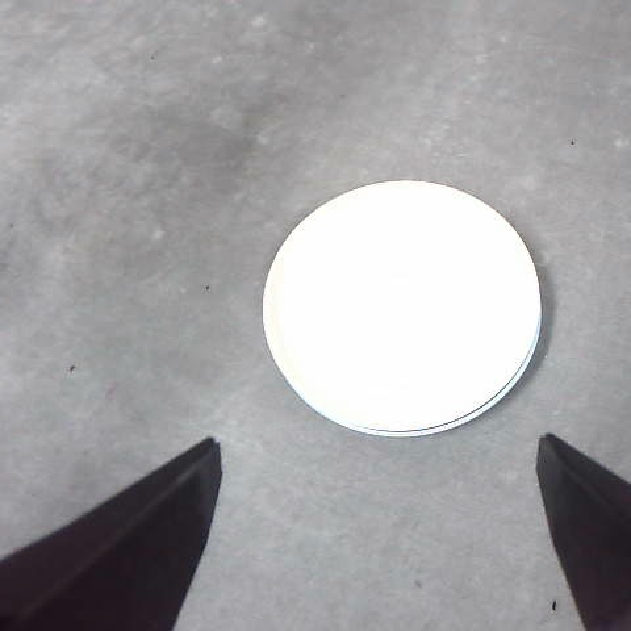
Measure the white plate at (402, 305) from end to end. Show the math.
Real size ≈ 21.4 cm
Edges: (263, 308), (542, 308)
Size in pixels = 542 − 263 = 279 px
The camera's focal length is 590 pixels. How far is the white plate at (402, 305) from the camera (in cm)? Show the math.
Distance = focal length × real size / size in pixels = 590 × 21.4 / 279 = 45.3 cm
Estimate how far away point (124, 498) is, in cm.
9.4
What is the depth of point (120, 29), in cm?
68.4
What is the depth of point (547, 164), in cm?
51.7
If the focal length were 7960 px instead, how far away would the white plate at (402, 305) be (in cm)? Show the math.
Distance = focal length × real size / size in pixels = 7960 × 21.4 / 279 = 610.6 cm
